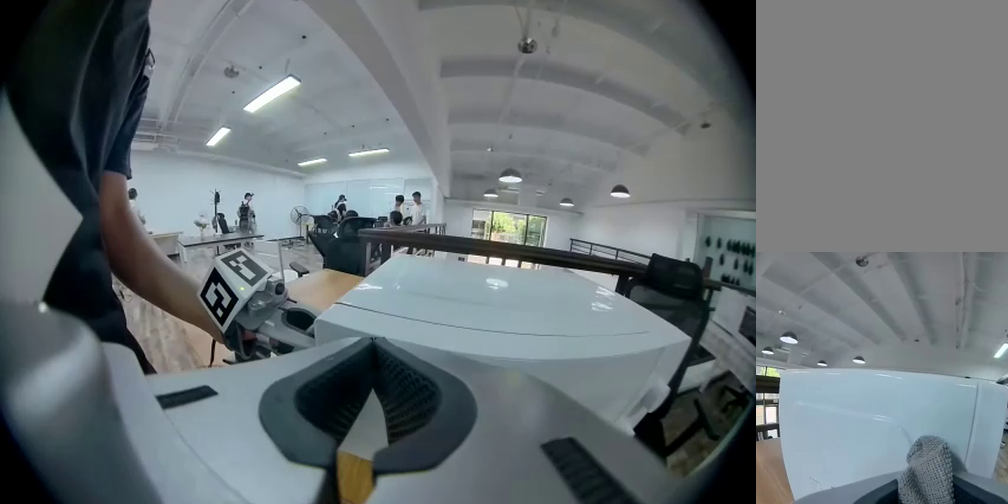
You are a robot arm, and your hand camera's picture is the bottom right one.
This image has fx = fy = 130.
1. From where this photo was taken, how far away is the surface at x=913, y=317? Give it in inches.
roughly 175.0 inches
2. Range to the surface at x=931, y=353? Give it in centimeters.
roughly 564.8 centimeters
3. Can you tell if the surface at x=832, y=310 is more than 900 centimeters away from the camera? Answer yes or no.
no
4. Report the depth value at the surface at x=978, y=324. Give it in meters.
roughly 3.205 meters
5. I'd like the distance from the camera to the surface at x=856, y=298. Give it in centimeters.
roughly 401.6 centimeters
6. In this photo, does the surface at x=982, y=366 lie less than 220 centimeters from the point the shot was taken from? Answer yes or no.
no
